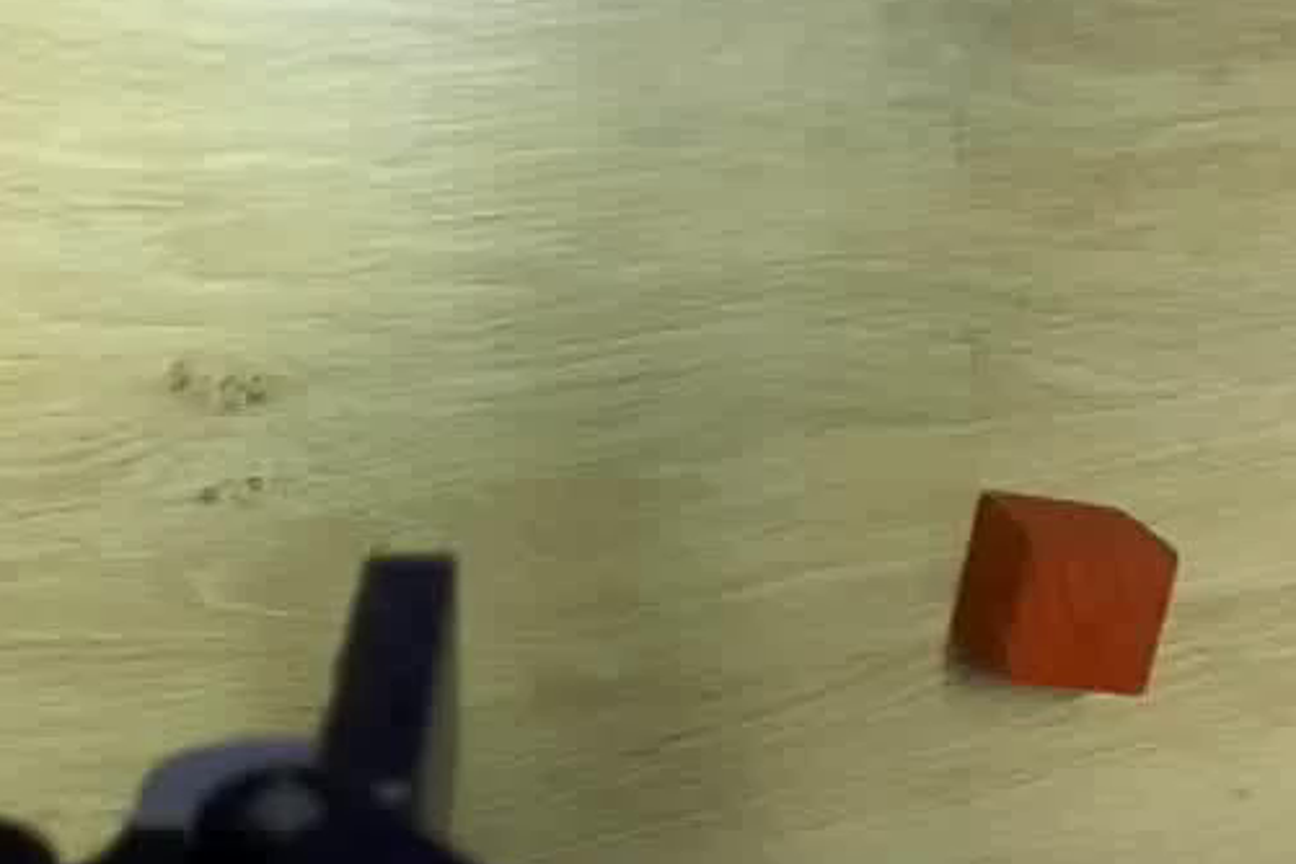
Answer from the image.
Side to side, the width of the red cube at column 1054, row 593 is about 5.1 centimeters.
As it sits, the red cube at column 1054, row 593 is 2.8 centimeters tall.
